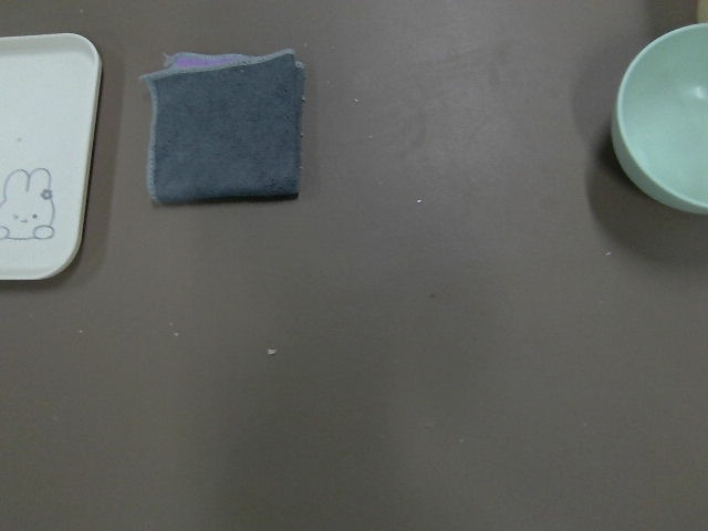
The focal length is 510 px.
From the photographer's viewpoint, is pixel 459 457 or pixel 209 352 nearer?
pixel 459 457

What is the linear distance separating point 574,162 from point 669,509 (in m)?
0.25

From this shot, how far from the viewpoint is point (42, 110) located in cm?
45.0

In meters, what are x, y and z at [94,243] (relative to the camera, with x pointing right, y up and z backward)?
(-0.215, 0.016, -0.421)

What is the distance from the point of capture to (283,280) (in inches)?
15.69

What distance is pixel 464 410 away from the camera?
365 millimetres

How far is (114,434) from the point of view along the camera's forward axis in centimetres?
38.8

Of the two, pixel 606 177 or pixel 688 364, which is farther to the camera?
pixel 606 177

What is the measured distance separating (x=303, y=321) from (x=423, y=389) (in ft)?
0.34

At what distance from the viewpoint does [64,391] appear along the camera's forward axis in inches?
15.70

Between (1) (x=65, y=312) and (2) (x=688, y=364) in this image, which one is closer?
(2) (x=688, y=364)

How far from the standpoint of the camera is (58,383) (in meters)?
0.40

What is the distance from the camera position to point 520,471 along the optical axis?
353mm

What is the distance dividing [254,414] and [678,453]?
0.972 ft

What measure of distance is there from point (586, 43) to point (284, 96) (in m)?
0.25

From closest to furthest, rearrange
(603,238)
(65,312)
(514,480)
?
1. (514,480)
2. (603,238)
3. (65,312)

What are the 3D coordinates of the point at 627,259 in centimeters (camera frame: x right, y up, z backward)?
(19.9, 0.3, -37.4)

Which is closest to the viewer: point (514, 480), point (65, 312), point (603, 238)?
point (514, 480)

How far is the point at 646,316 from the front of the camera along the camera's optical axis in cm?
36.5

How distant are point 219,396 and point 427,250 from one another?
19.2 cm

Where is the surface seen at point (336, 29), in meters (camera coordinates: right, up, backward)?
(-0.016, 0.201, -0.438)

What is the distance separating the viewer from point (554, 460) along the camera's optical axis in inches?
13.87

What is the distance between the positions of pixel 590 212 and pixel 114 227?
1.237 feet
